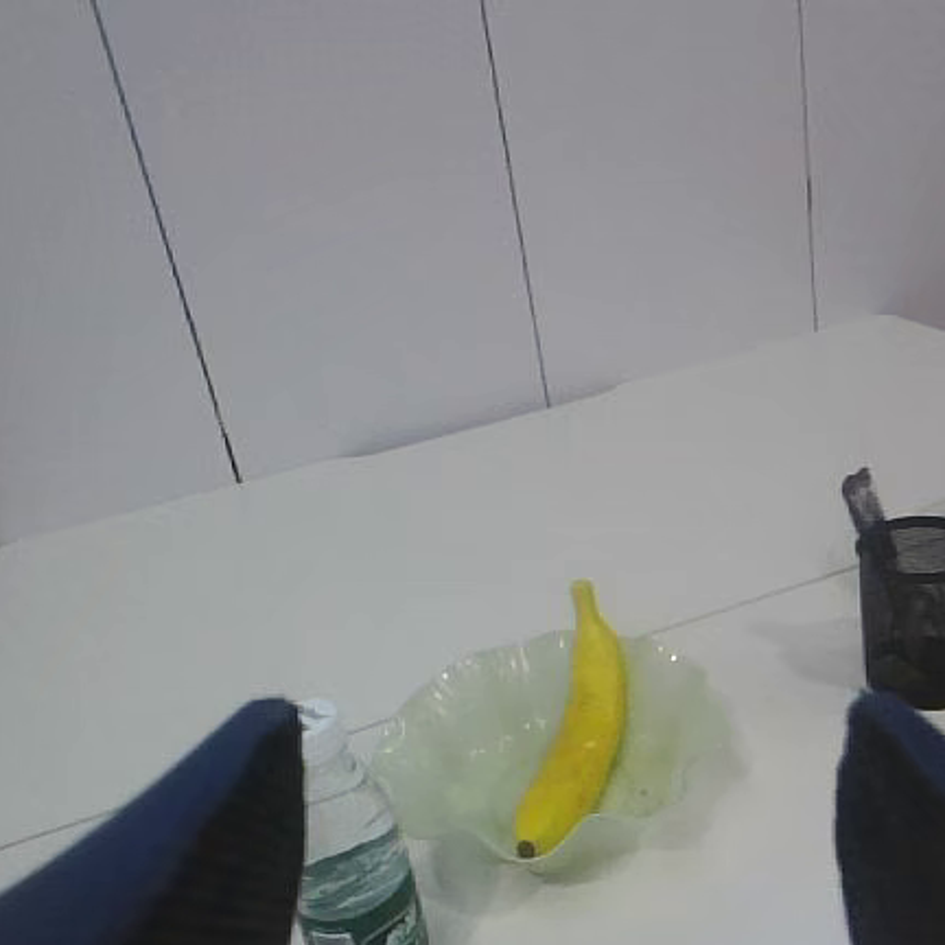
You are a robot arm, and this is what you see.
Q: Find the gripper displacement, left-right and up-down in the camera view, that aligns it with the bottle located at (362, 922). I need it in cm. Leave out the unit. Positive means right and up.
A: -9.2, -30.0
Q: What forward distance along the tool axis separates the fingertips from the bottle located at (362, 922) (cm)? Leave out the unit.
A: 30.1
